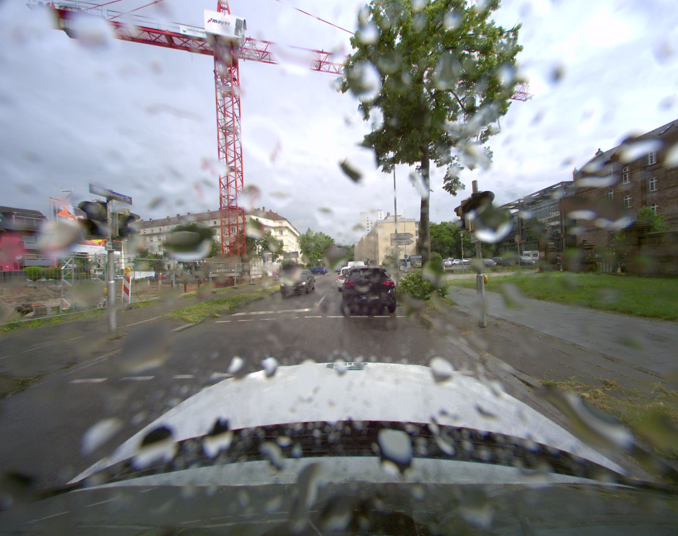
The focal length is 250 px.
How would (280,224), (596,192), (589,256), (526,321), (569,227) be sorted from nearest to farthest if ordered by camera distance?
(526,321)
(589,256)
(596,192)
(569,227)
(280,224)

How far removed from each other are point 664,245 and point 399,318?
1432cm

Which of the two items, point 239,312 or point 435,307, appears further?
point 239,312

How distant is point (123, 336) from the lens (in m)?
6.03

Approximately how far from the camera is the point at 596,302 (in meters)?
6.75

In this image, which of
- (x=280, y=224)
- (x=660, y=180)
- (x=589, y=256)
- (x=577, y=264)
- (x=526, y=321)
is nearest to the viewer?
(x=526, y=321)

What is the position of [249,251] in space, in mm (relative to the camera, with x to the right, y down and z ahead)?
(-14358, -2318, 38817)

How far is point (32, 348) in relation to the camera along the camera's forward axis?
4970 mm

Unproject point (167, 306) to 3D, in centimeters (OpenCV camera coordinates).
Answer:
(-714, 162, 1030)

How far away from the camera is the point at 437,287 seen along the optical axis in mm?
9481

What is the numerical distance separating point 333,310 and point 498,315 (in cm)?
455

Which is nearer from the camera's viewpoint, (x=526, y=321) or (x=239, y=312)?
(x=526, y=321)

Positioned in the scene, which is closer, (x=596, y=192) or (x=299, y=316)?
(x=299, y=316)

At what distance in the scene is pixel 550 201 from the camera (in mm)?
57446

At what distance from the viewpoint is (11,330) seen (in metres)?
6.48

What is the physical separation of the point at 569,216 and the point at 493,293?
201ft

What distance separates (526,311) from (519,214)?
76.4 metres

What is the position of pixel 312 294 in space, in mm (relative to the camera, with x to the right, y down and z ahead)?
(-1782, 1549, 14537)

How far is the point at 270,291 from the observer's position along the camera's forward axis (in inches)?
634

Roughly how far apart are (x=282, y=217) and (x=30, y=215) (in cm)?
4991

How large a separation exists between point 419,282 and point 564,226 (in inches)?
2497

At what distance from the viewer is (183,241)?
42552mm

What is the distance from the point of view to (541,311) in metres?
6.51
